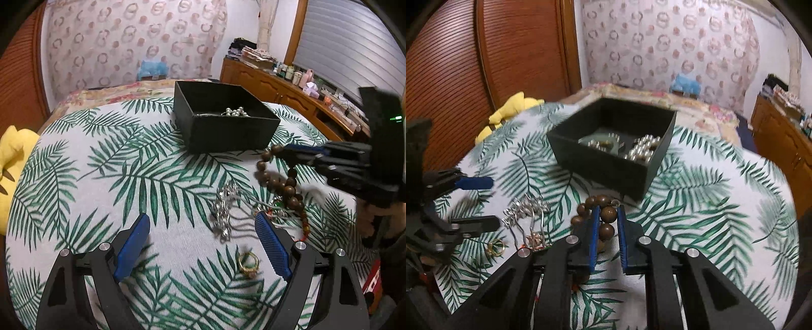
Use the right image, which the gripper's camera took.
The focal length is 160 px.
Q: Distance of the spot at column 659, row 150 relative to the box @ column 609, row 163 (centimeters)?
A: It comes to 5 centimetres.
Q: Quick one: depth of the spot at column 631, row 178 (centimeters)?
A: It's about 15 centimetres away.
Q: Estimate the camera's range to the box @ column 609, row 163. I need it in centimeters.
A: Its depth is about 15 centimetres.
Q: The spot at column 683, row 228 to the spot at column 675, row 268, how far (centimeters)?
A: My estimate is 9 centimetres.
